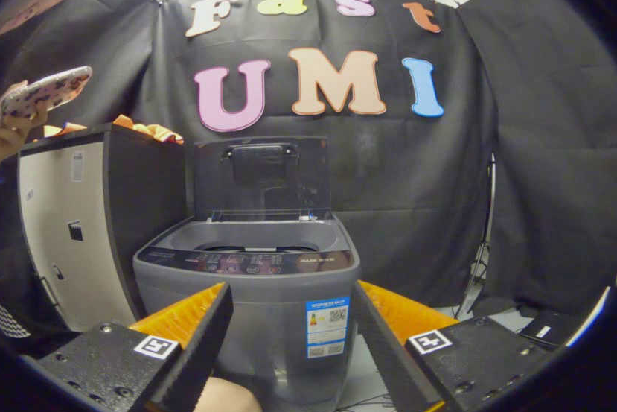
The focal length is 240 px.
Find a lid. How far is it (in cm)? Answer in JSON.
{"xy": [261, 176], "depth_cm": 58.4}
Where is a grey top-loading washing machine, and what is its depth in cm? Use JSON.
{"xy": [264, 241], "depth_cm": 56.5}
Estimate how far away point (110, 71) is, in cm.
65.9
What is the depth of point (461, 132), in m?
0.81
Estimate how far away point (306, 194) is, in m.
0.59
